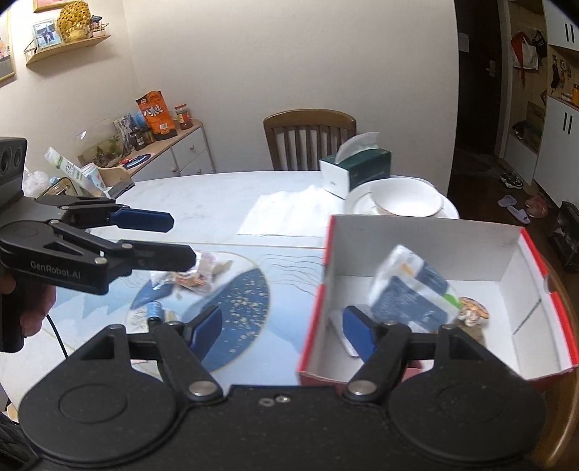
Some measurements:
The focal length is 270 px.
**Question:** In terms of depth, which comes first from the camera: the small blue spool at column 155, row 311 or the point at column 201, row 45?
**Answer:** small blue spool at column 155, row 311

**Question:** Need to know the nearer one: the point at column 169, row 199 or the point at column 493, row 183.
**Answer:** point at column 169, row 199

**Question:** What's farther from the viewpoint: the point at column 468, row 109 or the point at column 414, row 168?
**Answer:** point at column 468, row 109

